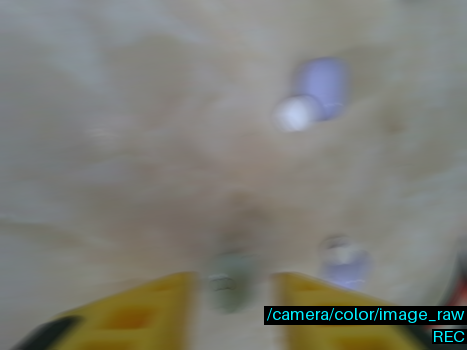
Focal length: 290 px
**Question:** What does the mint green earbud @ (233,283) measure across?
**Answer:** Edge to edge, the mint green earbud @ (233,283) spans 16 millimetres.

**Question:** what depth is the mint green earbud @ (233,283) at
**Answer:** The depth at the mint green earbud @ (233,283) is 98 millimetres.

